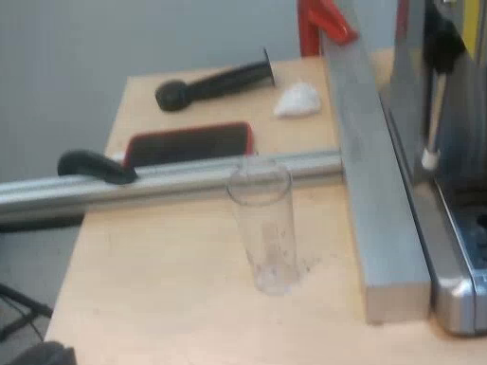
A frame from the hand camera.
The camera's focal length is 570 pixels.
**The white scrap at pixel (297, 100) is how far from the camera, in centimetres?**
~68.1 centimetres

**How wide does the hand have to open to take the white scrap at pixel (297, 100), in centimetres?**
~5.2 centimetres

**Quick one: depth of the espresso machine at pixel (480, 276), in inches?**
~16.7 inches

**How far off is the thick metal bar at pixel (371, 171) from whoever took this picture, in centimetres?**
~53.6 centimetres

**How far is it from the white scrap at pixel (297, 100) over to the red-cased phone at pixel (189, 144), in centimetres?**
~13.9 centimetres

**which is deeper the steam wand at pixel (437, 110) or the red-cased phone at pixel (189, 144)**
the red-cased phone

